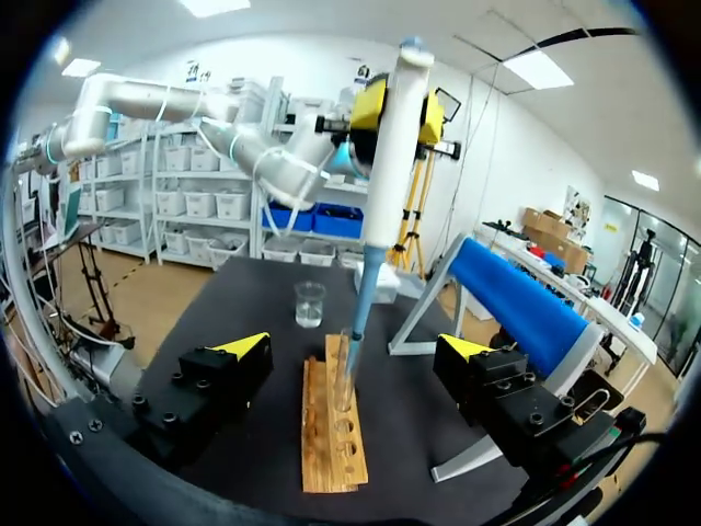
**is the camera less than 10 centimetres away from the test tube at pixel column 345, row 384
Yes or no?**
No

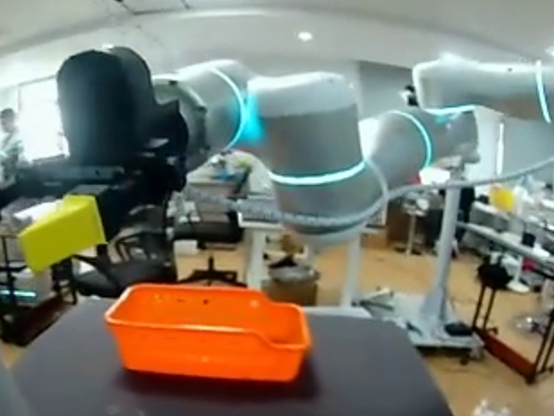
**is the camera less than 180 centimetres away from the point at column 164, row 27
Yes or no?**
No

